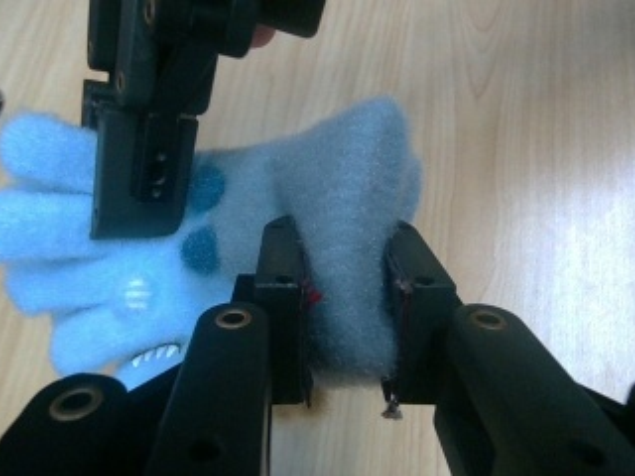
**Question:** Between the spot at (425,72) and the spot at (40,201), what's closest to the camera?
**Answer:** The spot at (40,201).

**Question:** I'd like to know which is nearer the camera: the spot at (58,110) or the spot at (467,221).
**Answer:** The spot at (467,221).

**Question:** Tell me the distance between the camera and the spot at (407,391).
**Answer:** About 7.3 centimeters.

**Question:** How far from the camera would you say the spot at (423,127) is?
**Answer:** About 24.8 centimeters.

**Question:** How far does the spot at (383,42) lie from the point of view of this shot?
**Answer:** About 27.3 centimeters.

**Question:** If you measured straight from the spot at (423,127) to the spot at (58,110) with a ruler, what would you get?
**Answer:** About 27.5 centimeters.

